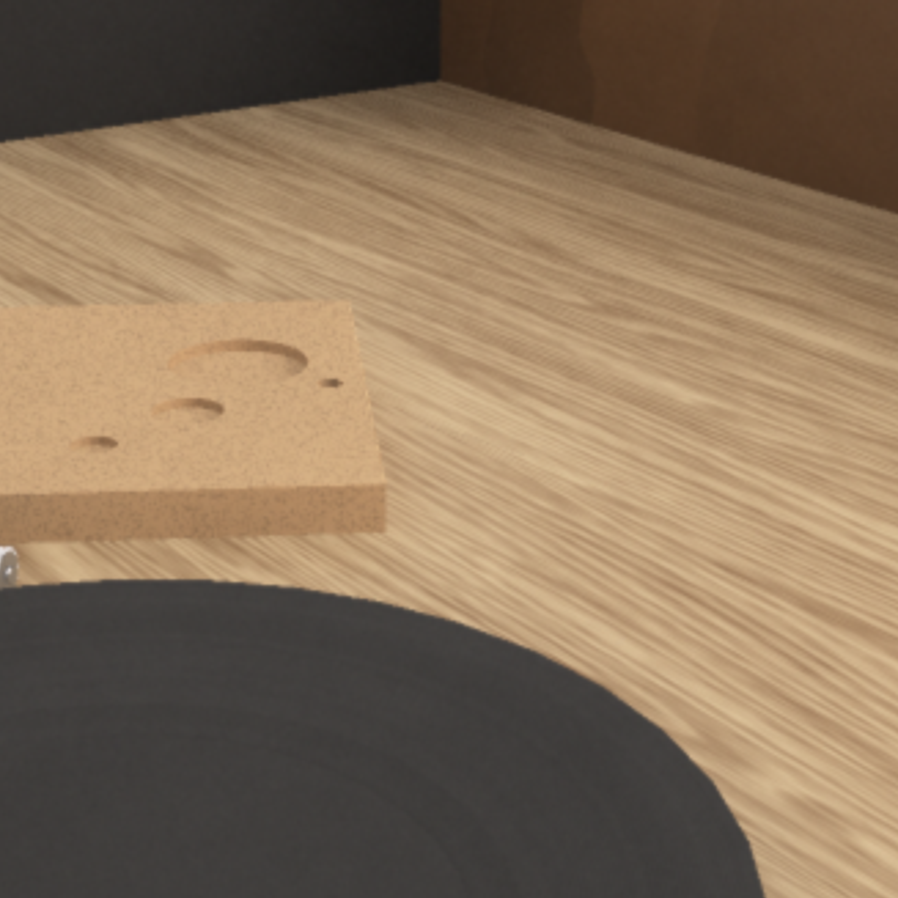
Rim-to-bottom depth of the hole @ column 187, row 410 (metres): 0.003
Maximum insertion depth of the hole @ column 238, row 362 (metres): 0.004
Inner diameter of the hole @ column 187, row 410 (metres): 0.023
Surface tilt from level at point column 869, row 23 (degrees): 90
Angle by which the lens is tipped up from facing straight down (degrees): 68
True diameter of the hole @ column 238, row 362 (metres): 0.048
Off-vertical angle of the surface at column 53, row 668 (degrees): 76
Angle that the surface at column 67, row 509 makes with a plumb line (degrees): 0
